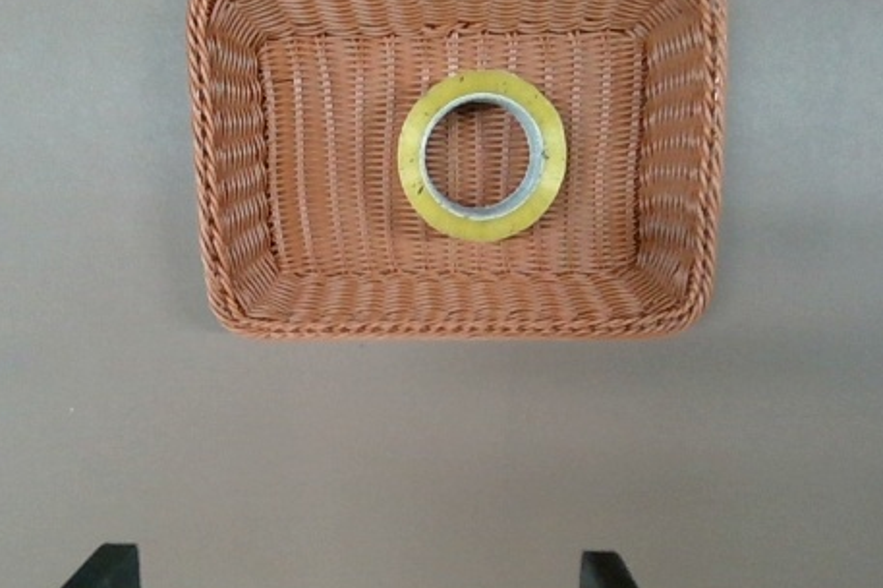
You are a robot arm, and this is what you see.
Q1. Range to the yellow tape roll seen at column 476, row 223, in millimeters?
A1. Approximately 511 millimeters.

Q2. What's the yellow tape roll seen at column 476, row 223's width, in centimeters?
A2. Approximately 11.1 centimeters.

